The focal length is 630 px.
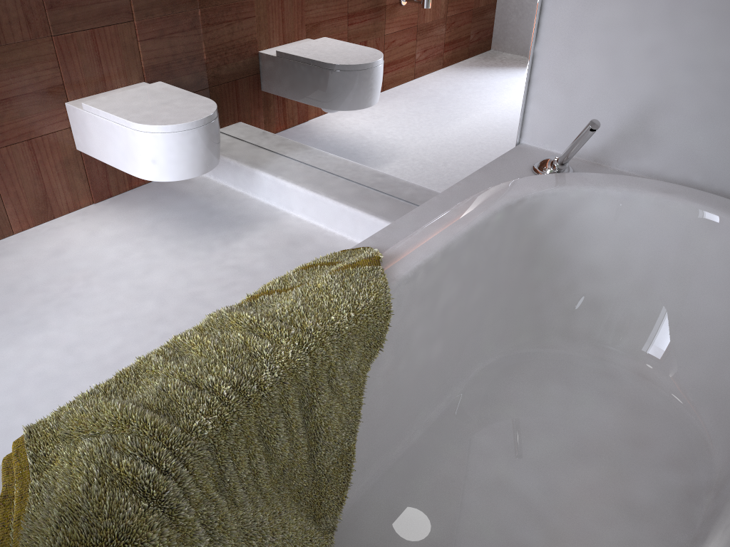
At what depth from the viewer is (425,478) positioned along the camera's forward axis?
4.37 ft

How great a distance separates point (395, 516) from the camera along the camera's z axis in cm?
126

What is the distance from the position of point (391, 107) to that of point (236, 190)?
81cm

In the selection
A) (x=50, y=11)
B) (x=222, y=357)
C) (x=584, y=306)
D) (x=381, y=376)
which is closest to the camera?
(x=222, y=357)

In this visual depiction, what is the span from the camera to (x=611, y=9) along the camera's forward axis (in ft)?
5.18

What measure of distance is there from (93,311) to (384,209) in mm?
999

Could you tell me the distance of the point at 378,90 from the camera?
213 cm

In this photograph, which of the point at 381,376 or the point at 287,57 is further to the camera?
the point at 287,57

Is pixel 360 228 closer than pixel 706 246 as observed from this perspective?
No

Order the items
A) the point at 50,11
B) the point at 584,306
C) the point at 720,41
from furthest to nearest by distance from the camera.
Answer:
the point at 50,11 → the point at 584,306 → the point at 720,41

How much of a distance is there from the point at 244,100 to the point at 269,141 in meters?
0.19

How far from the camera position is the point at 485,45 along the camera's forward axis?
5.94 ft

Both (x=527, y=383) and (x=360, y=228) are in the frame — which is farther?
(x=360, y=228)

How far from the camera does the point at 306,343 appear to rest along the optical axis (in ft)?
3.36

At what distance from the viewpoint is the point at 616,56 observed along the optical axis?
1.62 meters

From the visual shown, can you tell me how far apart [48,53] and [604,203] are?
185 centimetres

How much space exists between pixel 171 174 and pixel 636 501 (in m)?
1.66

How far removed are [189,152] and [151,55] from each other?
61 centimetres

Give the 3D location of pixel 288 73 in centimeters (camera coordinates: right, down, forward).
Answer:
(-29, -75, 236)

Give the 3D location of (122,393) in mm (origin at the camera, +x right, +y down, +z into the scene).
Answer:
(-371, 184, 967)

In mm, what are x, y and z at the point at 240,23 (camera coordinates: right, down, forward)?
(-474, -954, 2408)

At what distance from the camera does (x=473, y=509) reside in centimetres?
127

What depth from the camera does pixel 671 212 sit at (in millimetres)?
1544
